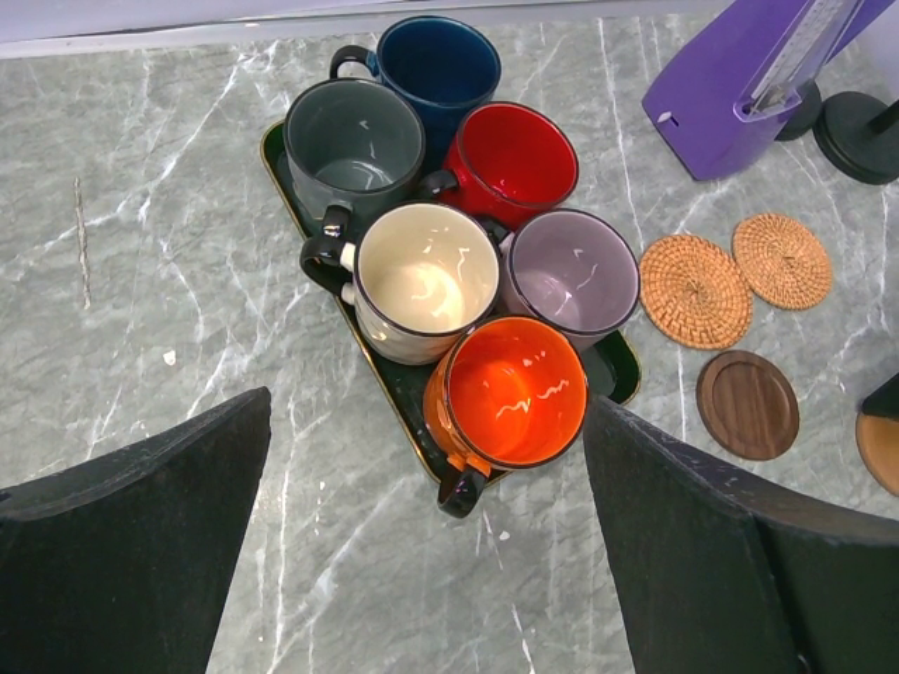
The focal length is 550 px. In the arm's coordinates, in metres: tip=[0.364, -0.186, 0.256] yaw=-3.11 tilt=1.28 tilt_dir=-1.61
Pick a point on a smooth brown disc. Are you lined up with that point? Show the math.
Smooth brown disc: at (747, 403)
Spot straight below the gripper: (365, 502)
Error right in the image ≈ 0.299 m
Error up in the image ≈ 0.084 m
Image right, in the arm's axes = (cos(yaw), sin(yaw)) = (cos(-3.11), sin(-3.11)) = (-1.000, -0.032)
Image up, in the arm's axes = (-sin(yaw), cos(yaw)) = (0.032, -1.000)
Move = error right · image right + error up · image up = 0.299 · (-1.000, -0.032) + 0.084 · (0.032, -1.000) = (-0.296, -0.094) m
Goal = tip + move = (0.364, -0.186) + (-0.296, -0.094) = (0.068, -0.280) m
Distance to move = √((-0.296)² + (-0.094)²) = 0.311 m
Lined up (within 0.02 m)? 0.311 ≥ 0.02, so no
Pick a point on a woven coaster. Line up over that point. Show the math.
Woven coaster: at (694, 294)
Spot straight below the gripper: (365, 502)
Error right in the image ≈ 0.265 m
Error up in the image ≈ 0.178 m
Image right, in the arm's axes = (cos(yaw), sin(yaw)) = (cos(-3.11), sin(-3.11)) = (-1.000, -0.032)
Image up, in the arm's axes = (-sin(yaw), cos(yaw)) = (0.032, -1.000)
Move = error right · image right + error up · image up = 0.265 · (-1.000, -0.032) + 0.178 · (0.032, -1.000) = (-0.259, -0.186) m
Goal = tip + move = (0.364, -0.186) + (-0.259, -0.186) = (0.105, -0.372) m
Distance to move = √((-0.259)² + (-0.186)²) = 0.319 m
Lined up before moving (within 0.02 m)? 0.319 ≥ 0.02, so no
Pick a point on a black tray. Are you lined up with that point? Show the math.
Black tray: at (610, 364)
Spot straight below the gripper: (365, 502)
Error right in the image ≈ 0.182 m
Error up in the image ≈ 0.108 m
Image right, in the arm's axes = (cos(yaw), sin(yaw)) = (cos(-3.11), sin(-3.11)) = (-1.000, -0.032)
Image up, in the arm's axes = (-sin(yaw), cos(yaw)) = (0.032, -1.000)
Move = error right · image right + error up · image up = 0.182 · (-1.000, -0.032) + 0.108 · (0.032, -1.000) = (-0.179, -0.114) m
Goal = tip + move = (0.364, -0.186) + (-0.179, -0.114) = (0.185, -0.300) m
Distance to move = √((-0.179)² + (-0.114)²) = 0.212 m
Lined up (within 0.02 m)? 0.212 ≥ 0.02, so no
